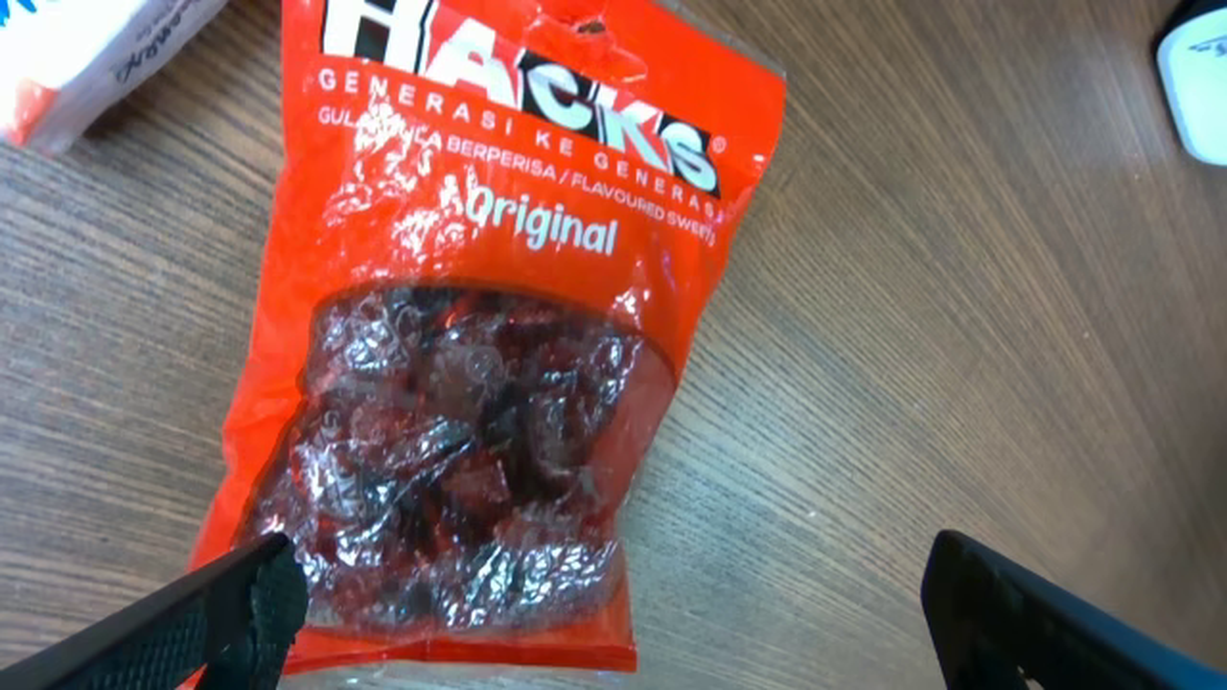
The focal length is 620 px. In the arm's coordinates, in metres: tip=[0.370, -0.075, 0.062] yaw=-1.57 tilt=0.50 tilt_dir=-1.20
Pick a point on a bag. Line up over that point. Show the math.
Bag: at (530, 137)
Going straight down, the gripper lands at: (529, 468)
Error right in the picture ≈ 0.003 m
Error up in the picture ≈ 0.064 m
Picture right, in the arm's axes = (cos(yaw), sin(yaw)) = (cos(-1.57), sin(-1.57)) = (0.001, -1.000)
Picture up, in the arm's axes = (-sin(yaw), cos(yaw)) = (1.000, 0.001)
Move = error right × picture right + error up × picture up = 0.003 × (0.001, -1.000) + 0.064 × (1.000, 0.001) = (0.064, -0.003) m
Target = tip + move = (0.370, -0.075) + (0.064, -0.003) = (0.434, -0.078) m
Length of the move = √(0.064² + (-0.003)²) = 0.064 m
Lined up before moving (within 0.02 m)? 0.064 ≥ 0.02, so no
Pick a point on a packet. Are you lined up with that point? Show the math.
Packet: at (83, 46)
Going straight down, the gripper lands at: (529, 468)
Error right in the picture ≈ -0.061 m
Error up in the picture ≈ 0.075 m
Picture right, in the arm's axes = (cos(yaw), sin(yaw)) = (cos(-1.57), sin(-1.57)) = (0.001, -1.000)
Picture up, in the arm's axes = (-sin(yaw), cos(yaw)) = (1.000, 0.001)
Move = error right × picture right + error up × picture up = -0.061 × (0.001, -1.000) + 0.075 × (1.000, 0.001) = (0.075, 0.061) m
Target = tip + move = (0.370, -0.075) + (0.075, 0.061) = (0.445, -0.014) m
Length of the move = √(0.075² + 0.061²) = 0.097 m
Lined up (within 0.02 m)? 0.097 ≥ 0.02, so no
